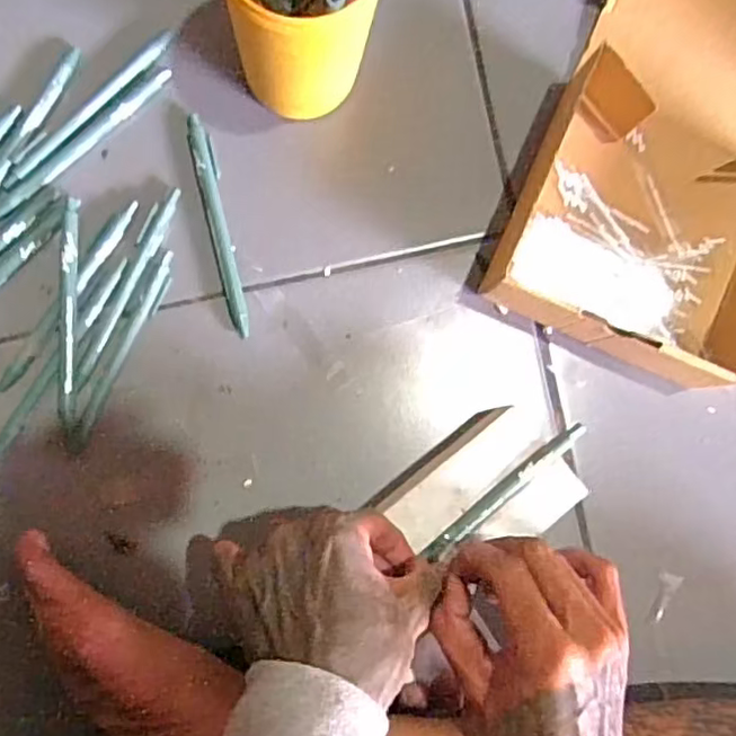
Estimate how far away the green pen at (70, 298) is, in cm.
43.4
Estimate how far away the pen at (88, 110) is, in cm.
44.5
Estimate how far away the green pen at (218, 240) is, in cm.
44.5
